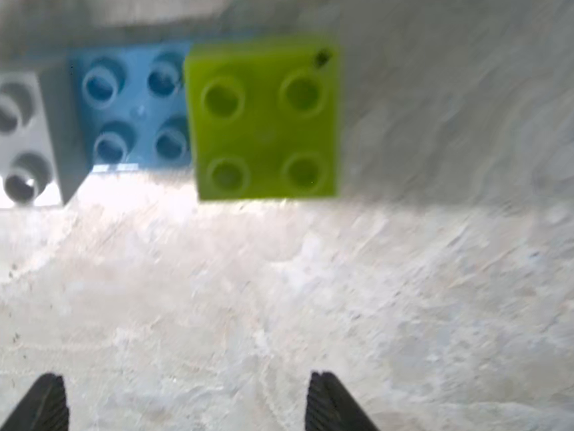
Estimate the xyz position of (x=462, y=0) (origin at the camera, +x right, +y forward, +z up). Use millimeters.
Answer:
(42, 117, 50)

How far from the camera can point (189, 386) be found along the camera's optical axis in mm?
169

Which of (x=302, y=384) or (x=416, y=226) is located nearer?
(x=416, y=226)

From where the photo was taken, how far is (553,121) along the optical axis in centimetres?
13.4

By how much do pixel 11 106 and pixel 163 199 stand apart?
2.20 inches

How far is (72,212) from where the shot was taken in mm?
133

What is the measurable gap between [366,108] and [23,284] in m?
0.122

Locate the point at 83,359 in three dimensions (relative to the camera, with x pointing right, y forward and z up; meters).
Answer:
(-0.074, 0.160, -0.049)

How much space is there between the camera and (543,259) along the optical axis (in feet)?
0.506

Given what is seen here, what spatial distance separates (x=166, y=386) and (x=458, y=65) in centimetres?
13.5

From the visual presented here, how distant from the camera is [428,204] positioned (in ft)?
0.468

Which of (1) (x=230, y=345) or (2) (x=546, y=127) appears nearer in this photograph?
(2) (x=546, y=127)

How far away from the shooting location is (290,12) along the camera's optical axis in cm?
11.3

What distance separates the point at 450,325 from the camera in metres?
0.163

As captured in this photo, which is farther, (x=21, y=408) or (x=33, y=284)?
(x=33, y=284)

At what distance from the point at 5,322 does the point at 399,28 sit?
0.509ft

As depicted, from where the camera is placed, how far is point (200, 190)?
0.101m
